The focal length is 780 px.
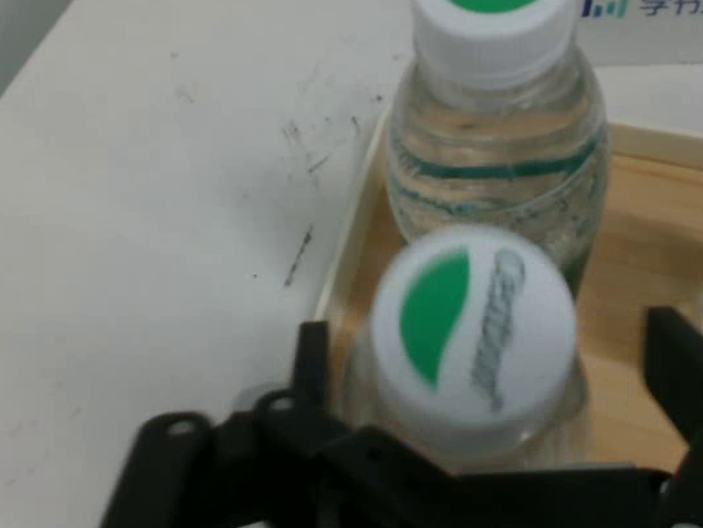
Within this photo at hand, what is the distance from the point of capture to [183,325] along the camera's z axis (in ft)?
1.081

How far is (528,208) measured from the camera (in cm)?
18.5

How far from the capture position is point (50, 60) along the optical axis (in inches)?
15.66

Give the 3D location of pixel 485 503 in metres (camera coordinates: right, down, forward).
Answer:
(0.017, 0.031, 0.101)

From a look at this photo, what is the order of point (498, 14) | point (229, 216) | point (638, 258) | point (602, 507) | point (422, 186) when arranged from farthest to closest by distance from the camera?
point (229, 216)
point (638, 258)
point (422, 186)
point (498, 14)
point (602, 507)

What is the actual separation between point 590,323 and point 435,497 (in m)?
0.215

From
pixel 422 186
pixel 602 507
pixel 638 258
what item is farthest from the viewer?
pixel 638 258

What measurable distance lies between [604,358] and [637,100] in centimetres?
12.1

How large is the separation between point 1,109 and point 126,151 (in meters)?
0.074

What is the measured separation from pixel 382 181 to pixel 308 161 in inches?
1.47

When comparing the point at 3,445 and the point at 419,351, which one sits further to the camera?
the point at 3,445

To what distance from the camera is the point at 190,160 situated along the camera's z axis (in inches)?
14.23

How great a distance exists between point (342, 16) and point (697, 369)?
279 millimetres

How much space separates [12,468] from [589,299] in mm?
236

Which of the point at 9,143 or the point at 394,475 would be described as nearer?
the point at 394,475

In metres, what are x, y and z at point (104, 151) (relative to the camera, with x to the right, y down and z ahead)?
(-0.115, -0.053, 0.370)

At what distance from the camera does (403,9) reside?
38.0 cm

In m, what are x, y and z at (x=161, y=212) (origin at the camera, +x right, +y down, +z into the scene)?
(-0.085, -0.023, 0.352)

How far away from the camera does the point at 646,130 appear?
314 mm

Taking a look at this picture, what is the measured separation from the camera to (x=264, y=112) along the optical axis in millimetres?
367

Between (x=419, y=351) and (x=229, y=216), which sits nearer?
(x=419, y=351)

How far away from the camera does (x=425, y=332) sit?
15.0 centimetres

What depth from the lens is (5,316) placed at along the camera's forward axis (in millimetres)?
342
